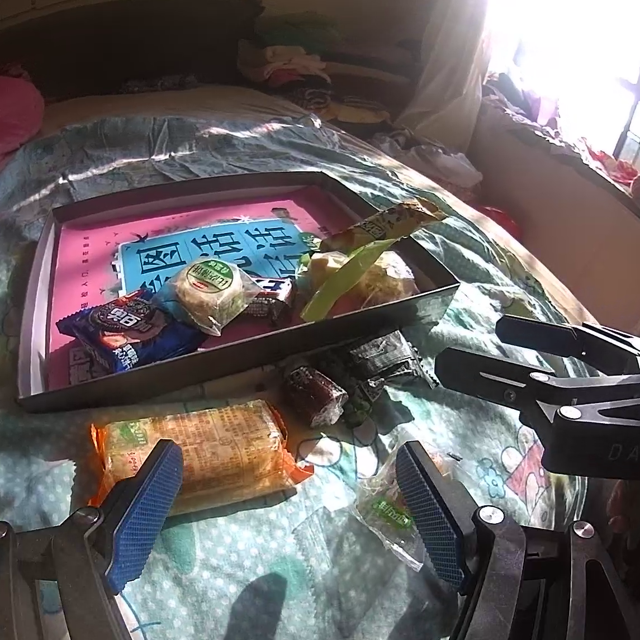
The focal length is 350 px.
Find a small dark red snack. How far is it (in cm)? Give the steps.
Position in the image: (314, 393)
Edge pixels: (285, 377), (339, 417)
Span in the image = √((339 − 285)² + (417 − 377)²) = 67 px
Physical span ≈ 3.7 cm
Depth = focal length × physical span / span in the image = 350 × 3.7 / 67 = 19.3 cm
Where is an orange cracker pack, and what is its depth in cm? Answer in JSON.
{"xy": [194, 452], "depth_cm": 14.3}
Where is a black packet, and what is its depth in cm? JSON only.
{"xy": [381, 357], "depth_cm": 20.3}
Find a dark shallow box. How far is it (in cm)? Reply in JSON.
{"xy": [238, 357], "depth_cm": 18.2}
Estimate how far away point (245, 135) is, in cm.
54.8
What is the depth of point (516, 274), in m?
0.36
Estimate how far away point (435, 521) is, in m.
0.08
